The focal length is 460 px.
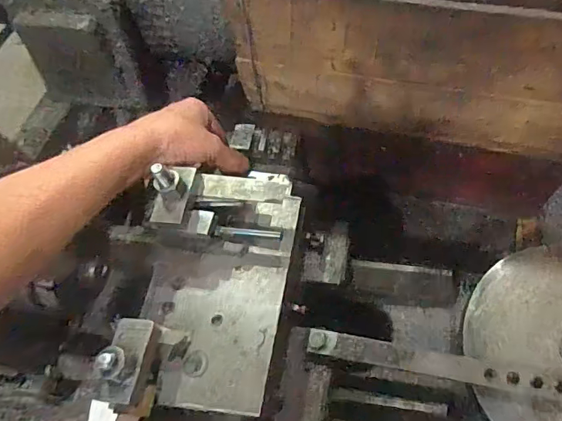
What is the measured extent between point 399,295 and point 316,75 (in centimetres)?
22.8

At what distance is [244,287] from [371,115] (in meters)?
0.199

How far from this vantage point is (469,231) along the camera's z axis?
1.911ft

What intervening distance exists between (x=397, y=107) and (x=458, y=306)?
20.2 cm

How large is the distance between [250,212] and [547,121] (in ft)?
0.906

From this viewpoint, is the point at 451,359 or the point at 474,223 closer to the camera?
the point at 451,359

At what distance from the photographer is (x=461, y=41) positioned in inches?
13.45

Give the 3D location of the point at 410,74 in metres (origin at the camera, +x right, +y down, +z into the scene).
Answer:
(0.114, -0.119, 0.385)

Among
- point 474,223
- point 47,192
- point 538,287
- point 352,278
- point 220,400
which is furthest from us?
point 474,223

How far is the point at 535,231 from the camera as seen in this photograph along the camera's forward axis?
56.6 centimetres

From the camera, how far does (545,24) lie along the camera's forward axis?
0.990 ft

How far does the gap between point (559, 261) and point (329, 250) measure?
0.216m

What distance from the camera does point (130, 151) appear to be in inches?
14.59

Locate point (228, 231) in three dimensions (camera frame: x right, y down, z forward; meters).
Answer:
(-0.041, 0.017, 0.399)

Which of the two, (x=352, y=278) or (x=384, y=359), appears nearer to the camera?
(x=384, y=359)

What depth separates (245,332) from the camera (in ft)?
1.234

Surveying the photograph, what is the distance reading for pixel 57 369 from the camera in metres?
0.479

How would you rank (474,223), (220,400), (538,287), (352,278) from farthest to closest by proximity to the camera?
(474,223)
(352,278)
(538,287)
(220,400)

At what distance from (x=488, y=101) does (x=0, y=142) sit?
39.7 cm

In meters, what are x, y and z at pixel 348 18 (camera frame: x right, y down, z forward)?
(0.055, -0.154, 0.356)

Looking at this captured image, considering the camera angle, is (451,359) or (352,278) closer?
(451,359)

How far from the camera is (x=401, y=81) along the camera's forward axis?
394mm

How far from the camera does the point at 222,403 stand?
35.7 centimetres
